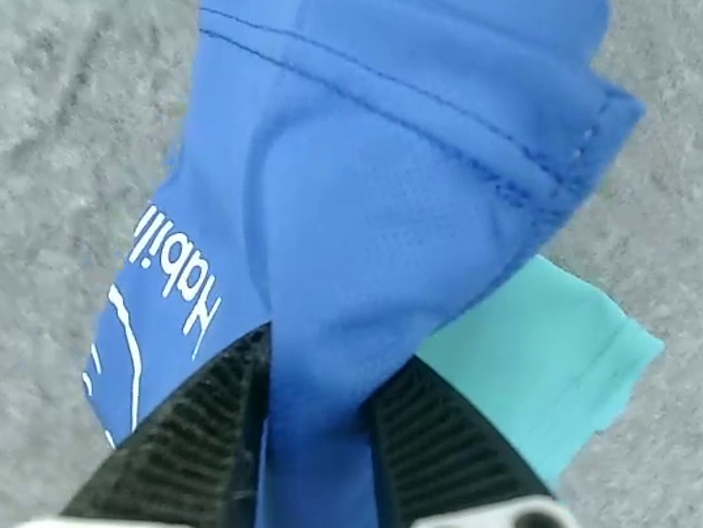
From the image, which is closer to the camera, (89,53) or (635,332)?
(89,53)

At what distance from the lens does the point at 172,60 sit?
23.4 centimetres

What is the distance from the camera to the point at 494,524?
0.254ft

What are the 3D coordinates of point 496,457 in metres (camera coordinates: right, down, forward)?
(0.023, 0.030, 0.093)

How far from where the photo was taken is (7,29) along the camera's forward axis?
21.9 centimetres

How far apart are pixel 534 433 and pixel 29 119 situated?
258 millimetres

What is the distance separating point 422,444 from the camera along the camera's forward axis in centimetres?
9.8

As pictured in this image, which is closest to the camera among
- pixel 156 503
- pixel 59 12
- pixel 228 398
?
pixel 156 503

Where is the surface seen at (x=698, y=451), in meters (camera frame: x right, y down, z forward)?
(0.208, 0.112, 0.357)

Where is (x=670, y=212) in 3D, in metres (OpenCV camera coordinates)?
(0.167, -0.027, 0.312)

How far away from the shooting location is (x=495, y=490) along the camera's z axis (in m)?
0.09

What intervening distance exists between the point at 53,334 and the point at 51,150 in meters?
0.07

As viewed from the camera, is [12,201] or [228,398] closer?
[228,398]

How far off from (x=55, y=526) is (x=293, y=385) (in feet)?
0.17

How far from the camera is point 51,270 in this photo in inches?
9.36

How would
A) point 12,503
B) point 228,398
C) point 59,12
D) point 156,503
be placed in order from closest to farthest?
point 156,503, point 228,398, point 59,12, point 12,503

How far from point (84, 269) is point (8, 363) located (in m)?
0.05

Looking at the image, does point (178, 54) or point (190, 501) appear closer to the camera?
point (190, 501)

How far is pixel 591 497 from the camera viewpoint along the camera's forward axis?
34.3cm

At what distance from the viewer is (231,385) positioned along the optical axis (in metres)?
0.11

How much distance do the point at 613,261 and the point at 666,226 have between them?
36mm

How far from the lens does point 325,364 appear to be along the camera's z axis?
11.6 centimetres

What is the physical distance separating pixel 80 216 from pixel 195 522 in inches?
7.27
